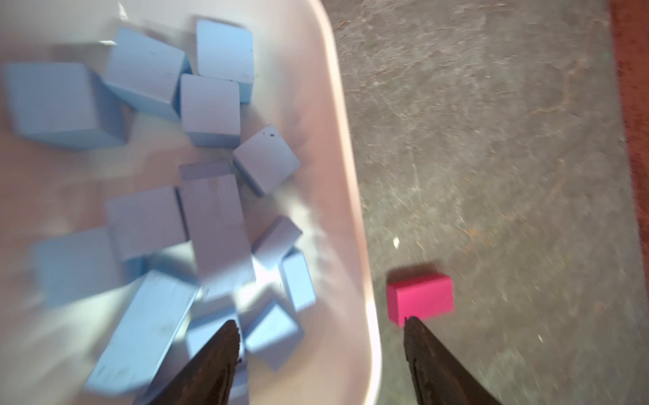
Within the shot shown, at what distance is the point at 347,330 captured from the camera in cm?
14.0

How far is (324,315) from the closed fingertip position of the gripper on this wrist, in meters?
0.076

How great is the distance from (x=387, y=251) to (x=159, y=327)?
169 millimetres

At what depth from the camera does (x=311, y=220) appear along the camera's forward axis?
167mm

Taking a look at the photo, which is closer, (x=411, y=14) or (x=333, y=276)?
(x=333, y=276)

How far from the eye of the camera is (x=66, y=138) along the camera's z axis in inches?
4.45

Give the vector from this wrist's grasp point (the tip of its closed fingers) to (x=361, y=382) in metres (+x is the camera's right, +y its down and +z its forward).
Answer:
(0.022, 0.042, 0.028)

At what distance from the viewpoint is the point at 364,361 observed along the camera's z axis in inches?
4.92

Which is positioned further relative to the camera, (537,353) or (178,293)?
(537,353)

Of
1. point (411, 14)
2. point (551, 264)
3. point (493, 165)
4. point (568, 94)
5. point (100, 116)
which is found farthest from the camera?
point (568, 94)

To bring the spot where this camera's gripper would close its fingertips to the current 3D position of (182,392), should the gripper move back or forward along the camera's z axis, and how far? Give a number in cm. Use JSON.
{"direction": "back", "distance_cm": 3.4}

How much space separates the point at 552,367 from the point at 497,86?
321 mm

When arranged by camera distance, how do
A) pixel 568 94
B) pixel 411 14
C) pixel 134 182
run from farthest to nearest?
pixel 568 94
pixel 411 14
pixel 134 182

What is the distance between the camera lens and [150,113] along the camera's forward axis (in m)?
0.139

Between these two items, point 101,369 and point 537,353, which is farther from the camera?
point 537,353

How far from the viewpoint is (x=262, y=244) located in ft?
0.470

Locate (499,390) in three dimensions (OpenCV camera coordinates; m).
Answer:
(0.190, 0.190, 0.242)

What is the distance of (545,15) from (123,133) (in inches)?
18.67

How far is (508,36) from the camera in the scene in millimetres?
268

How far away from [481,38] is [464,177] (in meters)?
0.150

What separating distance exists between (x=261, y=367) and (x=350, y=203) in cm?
13.2

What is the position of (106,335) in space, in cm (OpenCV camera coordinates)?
(-12.6, 7.4, 13.2)

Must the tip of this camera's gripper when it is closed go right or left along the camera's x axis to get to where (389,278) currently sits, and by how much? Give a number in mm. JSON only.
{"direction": "right", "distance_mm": 60}

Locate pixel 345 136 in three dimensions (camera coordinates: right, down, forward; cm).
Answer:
(1.2, -3.1, 11.8)

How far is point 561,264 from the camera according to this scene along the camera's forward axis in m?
0.288

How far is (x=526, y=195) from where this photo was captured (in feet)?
0.883
